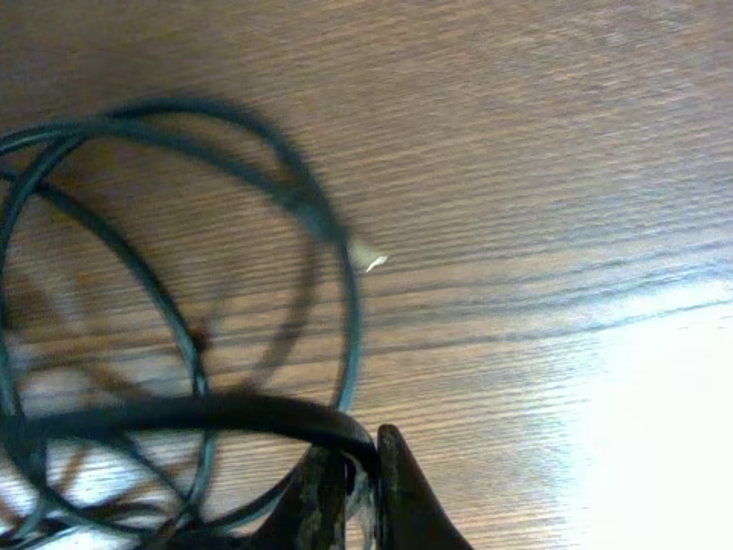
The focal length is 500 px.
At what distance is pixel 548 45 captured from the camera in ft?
0.490

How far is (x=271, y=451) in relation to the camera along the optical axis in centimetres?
18.7

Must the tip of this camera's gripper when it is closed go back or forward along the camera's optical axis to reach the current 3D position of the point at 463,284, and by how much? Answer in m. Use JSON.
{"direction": "forward", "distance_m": 0.073}

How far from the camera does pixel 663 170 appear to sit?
0.154m

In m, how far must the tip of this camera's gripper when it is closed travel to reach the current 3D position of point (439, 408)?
0.088

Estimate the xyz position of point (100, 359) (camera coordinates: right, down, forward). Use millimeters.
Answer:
(-101, 32, 187)

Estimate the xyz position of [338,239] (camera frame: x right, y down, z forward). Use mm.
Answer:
(-10, -12, 168)

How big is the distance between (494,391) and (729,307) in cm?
8.1

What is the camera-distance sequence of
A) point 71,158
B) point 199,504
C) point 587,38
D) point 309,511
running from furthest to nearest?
point 199,504 → point 71,158 → point 587,38 → point 309,511

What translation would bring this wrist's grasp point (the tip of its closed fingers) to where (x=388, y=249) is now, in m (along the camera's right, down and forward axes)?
(0.008, -0.043, 0.072)

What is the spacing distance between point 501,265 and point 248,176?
0.295 feet

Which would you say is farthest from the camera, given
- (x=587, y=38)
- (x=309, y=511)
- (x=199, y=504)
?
(x=199, y=504)

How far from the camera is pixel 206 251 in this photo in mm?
174

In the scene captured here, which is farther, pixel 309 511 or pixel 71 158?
pixel 71 158

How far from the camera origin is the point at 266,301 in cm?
17.6

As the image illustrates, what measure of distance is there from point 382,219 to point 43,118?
0.401 ft

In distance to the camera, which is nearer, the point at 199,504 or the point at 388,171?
the point at 388,171

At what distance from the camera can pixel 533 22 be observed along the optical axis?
0.149 metres

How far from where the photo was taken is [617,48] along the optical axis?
0.148 m

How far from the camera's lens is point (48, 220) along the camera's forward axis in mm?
177

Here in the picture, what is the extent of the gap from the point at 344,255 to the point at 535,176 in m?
0.067

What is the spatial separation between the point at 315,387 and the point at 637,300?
11.4 centimetres

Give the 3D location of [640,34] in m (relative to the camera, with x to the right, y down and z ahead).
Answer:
(0.082, -0.072, 0.146)

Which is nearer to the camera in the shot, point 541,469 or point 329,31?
point 329,31

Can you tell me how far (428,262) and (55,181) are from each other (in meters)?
0.134

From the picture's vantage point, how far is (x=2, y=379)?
0.191 metres

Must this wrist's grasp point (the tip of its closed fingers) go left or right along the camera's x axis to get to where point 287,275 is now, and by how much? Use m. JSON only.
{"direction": "left", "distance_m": 0.027}
